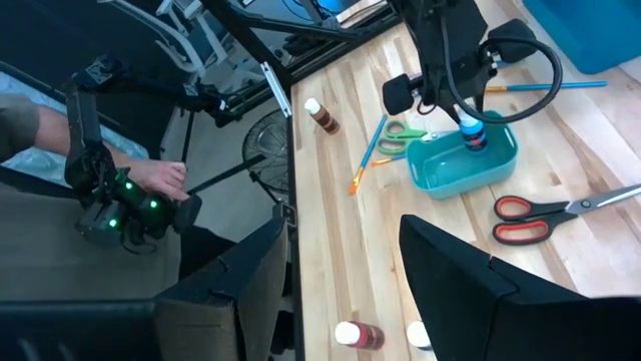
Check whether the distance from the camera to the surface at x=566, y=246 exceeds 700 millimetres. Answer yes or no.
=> no
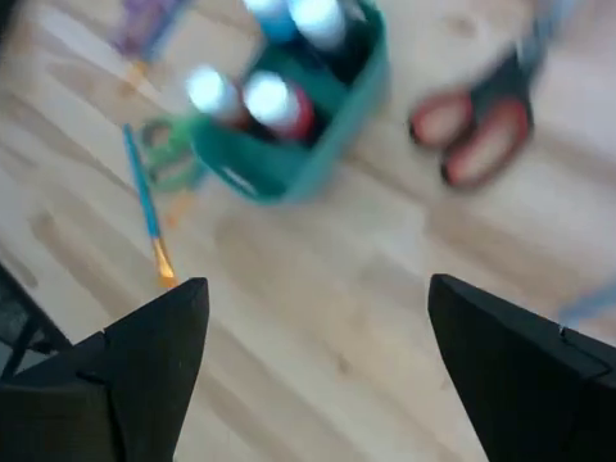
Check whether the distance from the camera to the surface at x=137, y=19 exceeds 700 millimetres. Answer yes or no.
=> no
